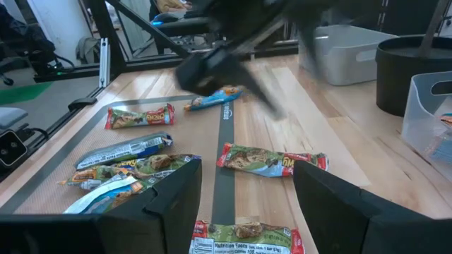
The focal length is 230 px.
**Question:** Relative to my fingertips, how far to the side is the bars at (256,159) in inches? Just the number. Positive means right.
**Answer:** +1.1

**Question:** Moving forward 10 inches along where it's aimed, does the hand stay short of the bars at (256,159)?
**Answer:** no

